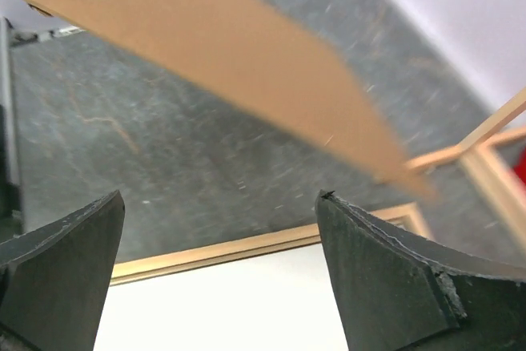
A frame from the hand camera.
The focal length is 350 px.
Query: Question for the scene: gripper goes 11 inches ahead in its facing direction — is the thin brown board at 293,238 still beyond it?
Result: no
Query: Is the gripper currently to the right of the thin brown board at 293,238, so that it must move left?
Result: no
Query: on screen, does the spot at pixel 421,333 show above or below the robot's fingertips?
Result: below
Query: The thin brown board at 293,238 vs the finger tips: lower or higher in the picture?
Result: lower
